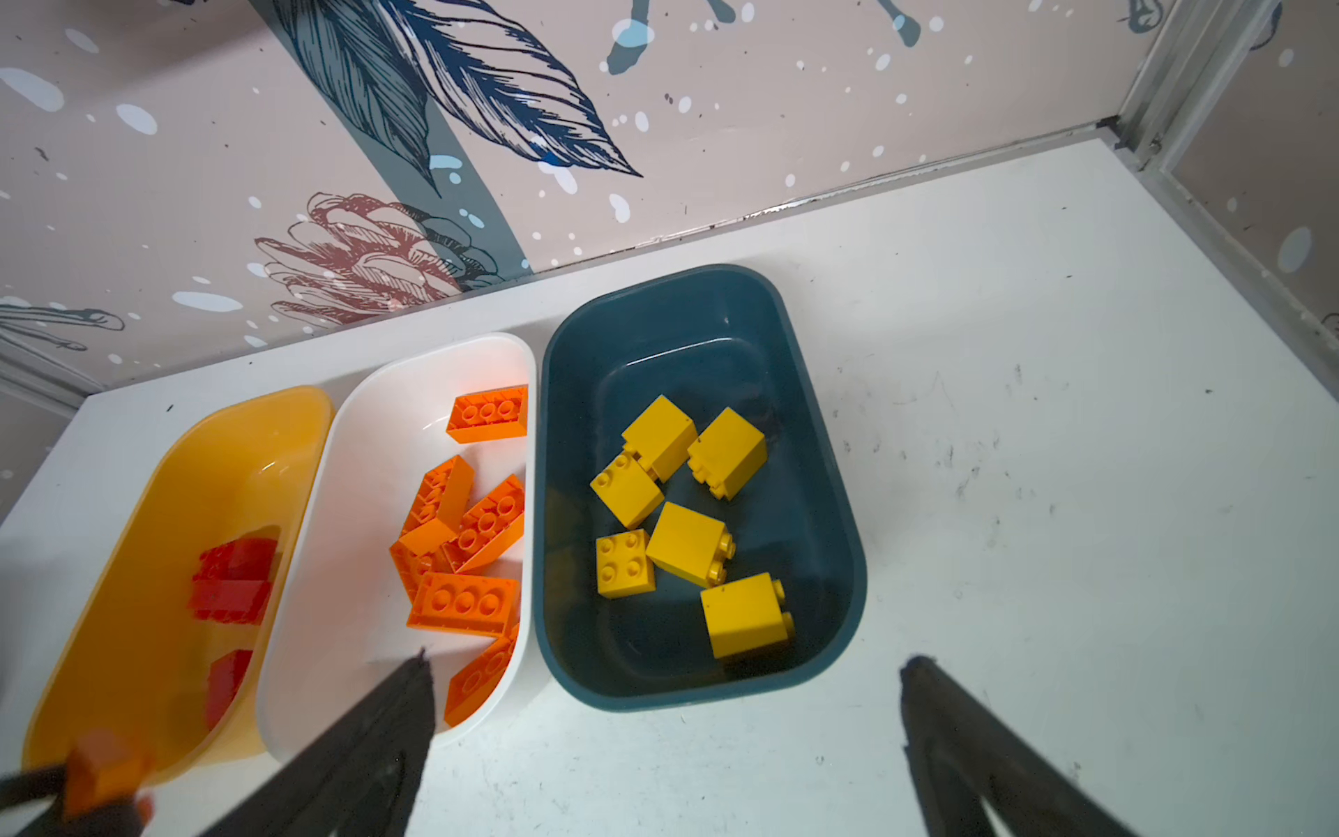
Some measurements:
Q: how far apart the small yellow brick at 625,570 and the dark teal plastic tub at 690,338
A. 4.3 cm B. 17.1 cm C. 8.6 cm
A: B.
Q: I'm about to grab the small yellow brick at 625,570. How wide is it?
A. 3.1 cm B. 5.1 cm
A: A.
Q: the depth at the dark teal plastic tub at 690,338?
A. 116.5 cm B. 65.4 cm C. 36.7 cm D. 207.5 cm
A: C.
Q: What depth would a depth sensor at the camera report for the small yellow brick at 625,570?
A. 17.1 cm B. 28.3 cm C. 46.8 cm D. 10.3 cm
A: B.
